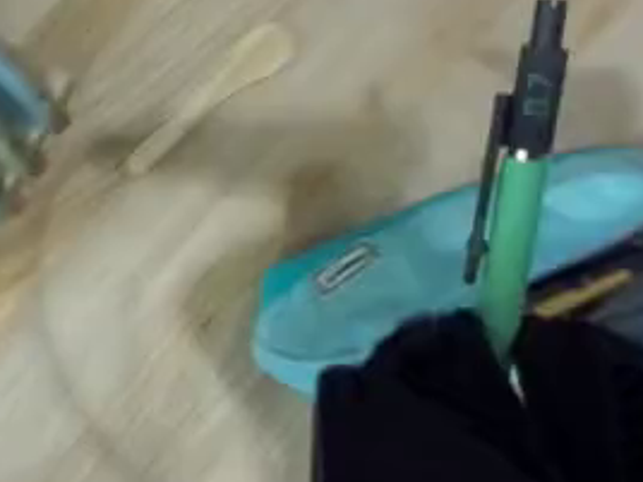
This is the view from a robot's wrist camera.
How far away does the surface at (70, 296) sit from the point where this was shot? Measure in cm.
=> 46.1 cm
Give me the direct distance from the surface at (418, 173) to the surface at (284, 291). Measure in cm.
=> 10.0 cm
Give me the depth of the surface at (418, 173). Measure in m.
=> 0.472 m
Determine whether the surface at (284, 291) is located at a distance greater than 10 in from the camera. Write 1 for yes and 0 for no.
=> 1
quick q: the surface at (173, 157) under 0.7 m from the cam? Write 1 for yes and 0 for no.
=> 1
